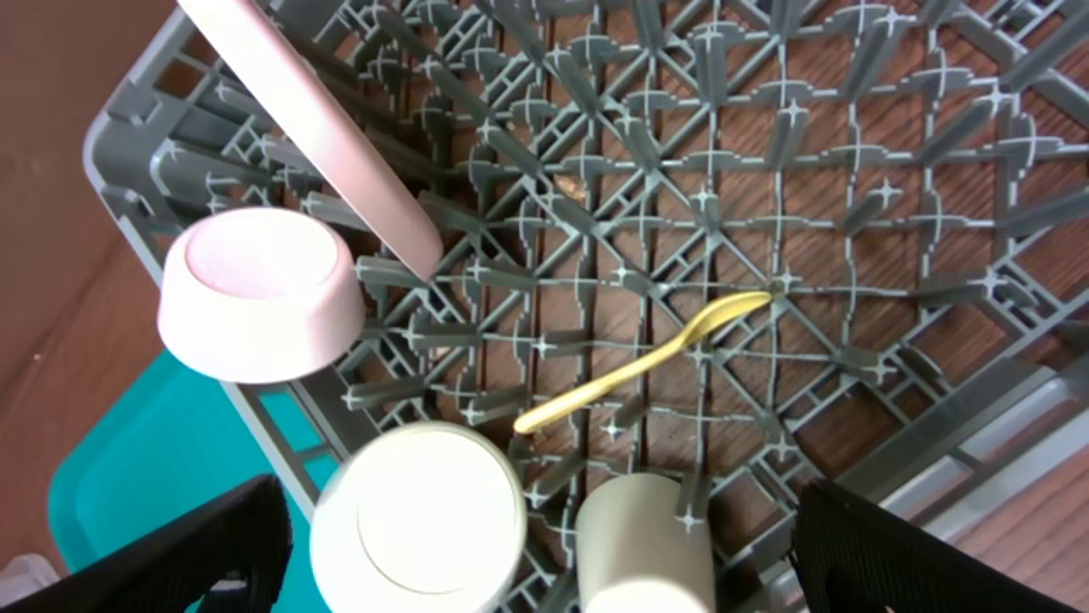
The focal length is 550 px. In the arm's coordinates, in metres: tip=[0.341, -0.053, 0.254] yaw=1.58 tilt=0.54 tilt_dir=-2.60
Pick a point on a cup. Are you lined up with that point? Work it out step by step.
Cup: at (262, 309)
Going straight down, the gripper lands at: (663, 374)
Error right in the picture ≈ -0.205 m
Error up in the picture ≈ 0.037 m
Picture right, in the arm's axes = (cos(yaw), sin(yaw)) = (cos(1.58), sin(1.58)) = (-0.009, 1.000)
Picture up, in the arm's axes = (-sin(yaw), cos(yaw)) = (-1.000, -0.009)
Move = error right × picture right + error up × picture up = -0.205 × (-0.009, 1.000) + 0.037 × (-1.000, -0.009) = (-0.035, -0.205) m
Target = tip + move = (0.341, -0.053) + (-0.035, -0.205) = (0.306, -0.258) m
Length of the move = √((-0.035)² + (-0.205)²) = 0.208 m
Lined up (within 0.02 m)? 0.208 ≥ 0.02, so no
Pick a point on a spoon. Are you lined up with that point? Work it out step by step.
Spoon: at (742, 303)
Going straight down, the gripper lands at: (663, 374)
Error right in the picture ≈ 0.045 m
Error up in the picture ≈ 0.043 m
Picture right, in the arm's axes = (cos(yaw), sin(yaw)) = (cos(1.58), sin(1.58)) = (-0.009, 1.000)
Picture up, in the arm's axes = (-sin(yaw), cos(yaw)) = (-1.000, -0.009)
Move = error right × picture right + error up × picture up = 0.045 × (-0.009, 1.000) + 0.043 × (-1.000, -0.009) = (-0.043, 0.045) m
Target = tip + move = (0.341, -0.053) + (-0.043, 0.045) = (0.298, -0.008) m
Length of the move = √((-0.043)² + 0.045²) = 0.062 m
Lined up (within 0.02 m)? 0.062 ≥ 0.02, so no
